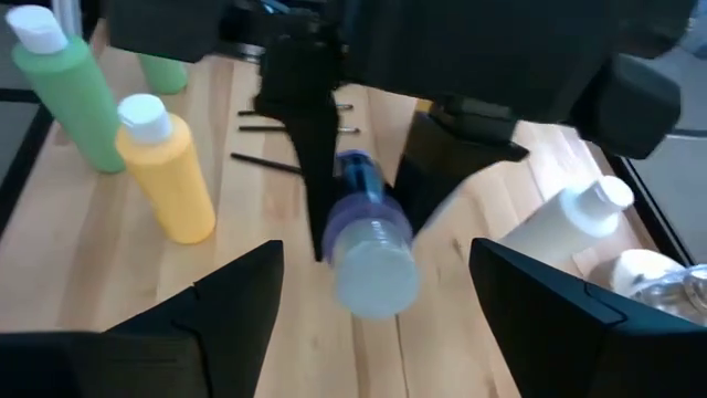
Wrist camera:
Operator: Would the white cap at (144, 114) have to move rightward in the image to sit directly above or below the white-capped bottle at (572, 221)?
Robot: yes
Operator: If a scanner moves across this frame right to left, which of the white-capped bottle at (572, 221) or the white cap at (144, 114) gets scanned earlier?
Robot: the white-capped bottle
